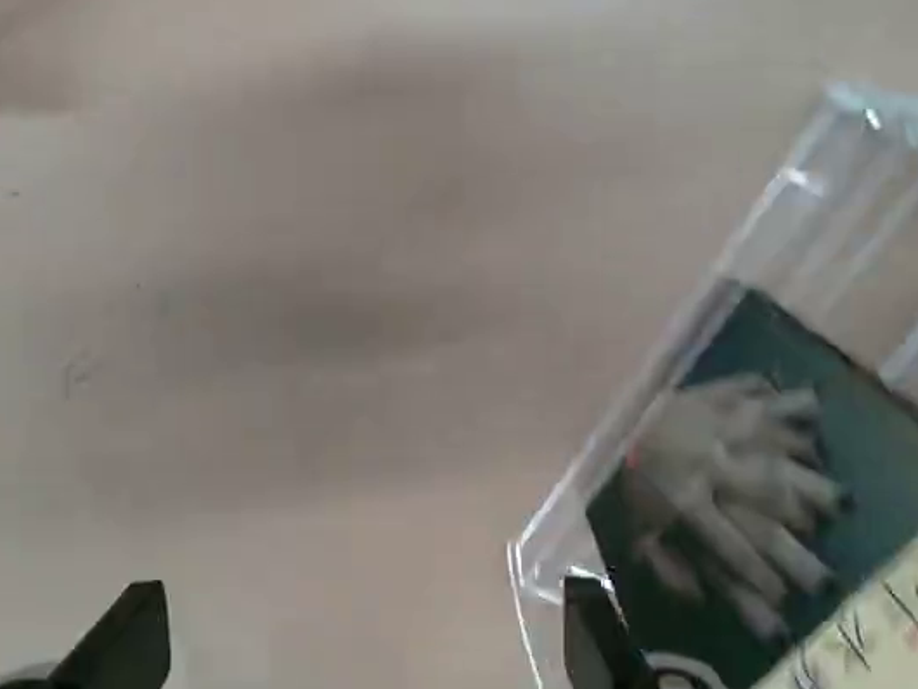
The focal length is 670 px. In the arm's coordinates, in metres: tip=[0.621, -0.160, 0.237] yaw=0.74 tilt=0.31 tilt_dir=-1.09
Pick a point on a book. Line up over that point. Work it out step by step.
Book: pixel (762, 492)
Going straight down, the gripper lands at: (428, 279)
Gap right in the picture ≈ 0.150 m
Gap up in the picture ≈ -0.061 m
Picture right, in the arm's axes = (cos(yaw), sin(yaw)) = (cos(0.74), sin(0.74)) = (0.738, 0.674)
Picture up, in the arm's axes = (-sin(yaw), cos(yaw)) = (-0.674, 0.738)
Move = gap right × picture right + gap up × picture up = 0.150 × (0.738, 0.674) + (-0.061) × (-0.674, 0.738) = (0.152, 0.056) m
Goal = tip + move = (0.621, -0.160) + (0.152, 0.056) = (0.773, -0.104) m
Distance to move = √(0.152² + 0.056²) = 0.162 m
Lined up before the move (within 0.02 m)? 0.162 ≥ 0.02, so no
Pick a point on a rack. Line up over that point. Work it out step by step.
Rack: pixel (832, 187)
Going straight down, the gripper lands at: (428, 279)
Gap right in the picture ≈ 0.198 m
Gap up in the picture ≈ 0.051 m
Picture right, in the arm's axes = (cos(yaw), sin(yaw)) = (cos(0.74), sin(0.74)) = (0.738, 0.674)
Picture up, in the arm's axes = (-sin(yaw), cos(yaw)) = (-0.674, 0.738)
Move = gap right × picture right + gap up × picture up = 0.198 × (0.738, 0.674) + 0.051 × (-0.674, 0.738) = (0.112, 0.171) m
Goal = tip + move = (0.621, -0.160) + (0.112, 0.171) = (0.733, 0.011) m
Distance to move = √(0.112² + 0.171²) = 0.204 m
Lined up before the move (within 0.02 m)? 0.204 ≥ 0.02, so no
